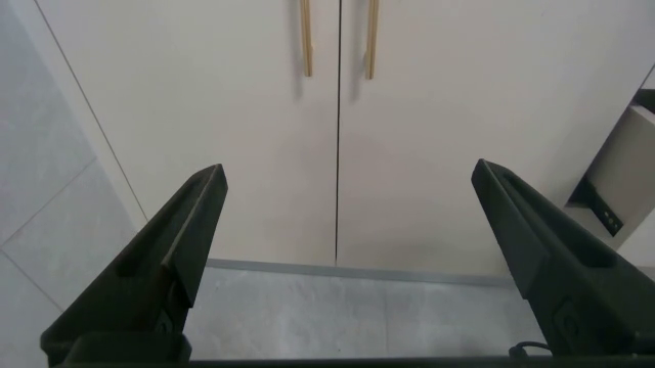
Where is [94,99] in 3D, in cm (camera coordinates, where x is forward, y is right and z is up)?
(50.4, -36.3, 14.1)

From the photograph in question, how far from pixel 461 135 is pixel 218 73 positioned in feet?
1.206

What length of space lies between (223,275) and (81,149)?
435 mm

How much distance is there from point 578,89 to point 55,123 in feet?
2.505

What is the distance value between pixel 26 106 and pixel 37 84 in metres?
0.038

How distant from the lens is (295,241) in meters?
0.688

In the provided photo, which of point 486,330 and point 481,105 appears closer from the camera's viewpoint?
point 481,105

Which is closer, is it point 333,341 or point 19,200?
point 19,200

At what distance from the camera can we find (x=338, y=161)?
0.549 metres

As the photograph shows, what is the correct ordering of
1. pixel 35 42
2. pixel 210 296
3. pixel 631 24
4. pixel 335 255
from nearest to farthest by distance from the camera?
pixel 631 24 → pixel 35 42 → pixel 335 255 → pixel 210 296

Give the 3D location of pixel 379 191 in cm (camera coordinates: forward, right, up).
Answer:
(58.5, 8.9, -0.3)

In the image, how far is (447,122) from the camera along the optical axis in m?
0.488

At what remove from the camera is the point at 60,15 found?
42.8cm

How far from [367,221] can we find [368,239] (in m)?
0.054

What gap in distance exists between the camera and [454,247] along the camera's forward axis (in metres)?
0.667

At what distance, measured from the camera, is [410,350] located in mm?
703

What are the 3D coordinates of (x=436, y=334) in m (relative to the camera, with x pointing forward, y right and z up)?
(0.726, 0.237, -0.319)

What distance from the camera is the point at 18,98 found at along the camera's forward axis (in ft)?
1.455

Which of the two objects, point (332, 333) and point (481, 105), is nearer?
point (481, 105)

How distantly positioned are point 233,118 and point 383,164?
0.248m

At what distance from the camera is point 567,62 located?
0.420 m

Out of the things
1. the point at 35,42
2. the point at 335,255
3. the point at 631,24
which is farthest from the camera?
the point at 335,255

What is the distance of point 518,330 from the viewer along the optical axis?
72.8 cm
